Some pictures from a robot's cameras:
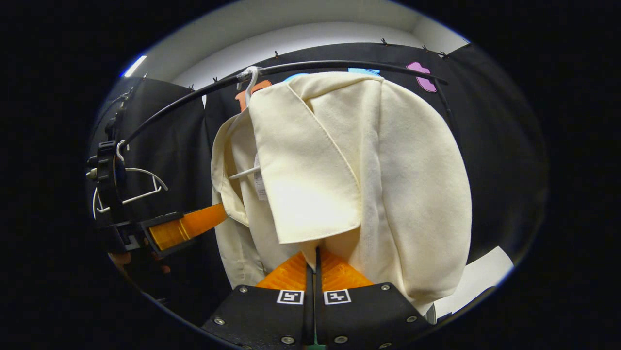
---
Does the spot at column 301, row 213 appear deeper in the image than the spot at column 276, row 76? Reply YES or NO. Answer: NO
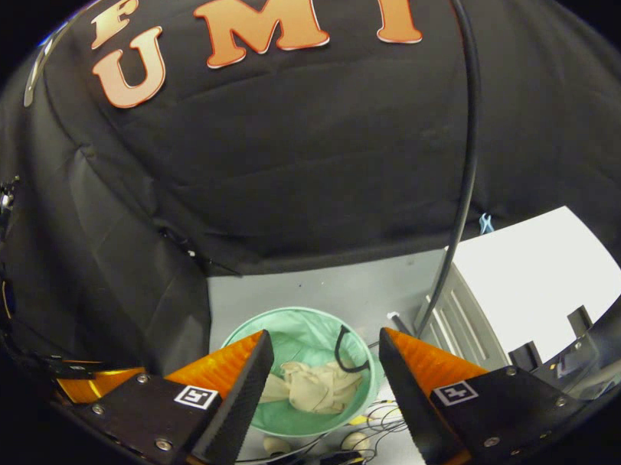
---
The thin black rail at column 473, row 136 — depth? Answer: Close to 10.1 in.
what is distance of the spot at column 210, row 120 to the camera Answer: 23.5 in.
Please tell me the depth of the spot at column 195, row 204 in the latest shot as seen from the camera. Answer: Approximately 32.4 in.
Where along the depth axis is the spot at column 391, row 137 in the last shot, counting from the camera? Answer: Around 27.2 in.
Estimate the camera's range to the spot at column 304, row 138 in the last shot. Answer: 26.7 in or so.
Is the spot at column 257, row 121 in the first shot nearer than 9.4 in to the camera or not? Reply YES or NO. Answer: YES
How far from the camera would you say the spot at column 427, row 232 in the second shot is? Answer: It's roughly 41.3 in from the lens.
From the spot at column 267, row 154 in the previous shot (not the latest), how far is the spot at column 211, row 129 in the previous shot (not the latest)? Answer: Roughly 44.1 in.
